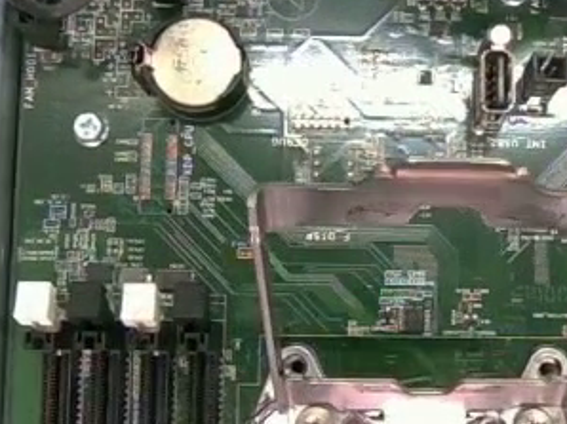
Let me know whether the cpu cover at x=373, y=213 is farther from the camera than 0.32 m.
No
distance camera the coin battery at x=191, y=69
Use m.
Around 0.173 m
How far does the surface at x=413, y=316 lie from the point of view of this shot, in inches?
Around 6.4 in
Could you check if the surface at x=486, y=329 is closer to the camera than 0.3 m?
Yes
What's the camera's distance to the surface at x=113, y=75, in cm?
Around 18.1 cm
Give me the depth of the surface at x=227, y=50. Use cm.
Around 17.3 cm
